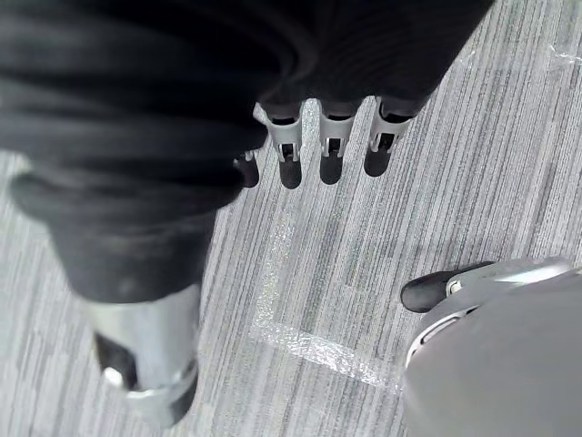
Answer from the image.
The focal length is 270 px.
[request] Give the depth of the surface at column 48, row 422 relative to the camera. Answer in cm.
[reply] 84.1 centimetres
[request] Give the depth of the surface at column 204, row 329 relative to the camera. Answer in cm.
[reply] 69.3 centimetres
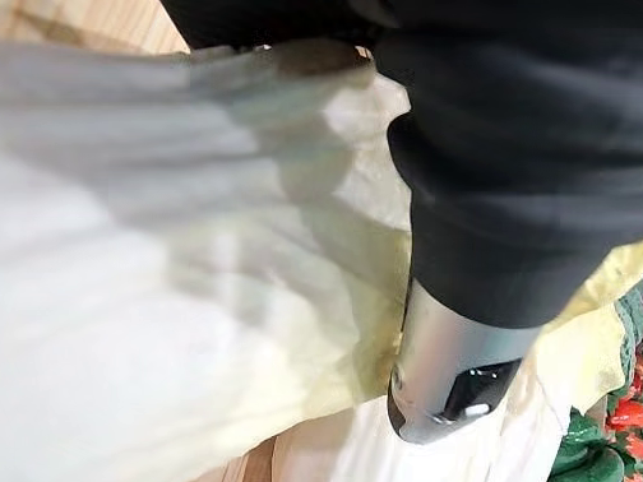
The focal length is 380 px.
[request] Give the depth of the surface at column 453, row 209 relative to the camera. Answer in cm.
[reply] 6.3 centimetres
[request] Give the depth of the surface at column 4, row 244 relative to the camera. Answer in cm.
[reply] 9.4 centimetres
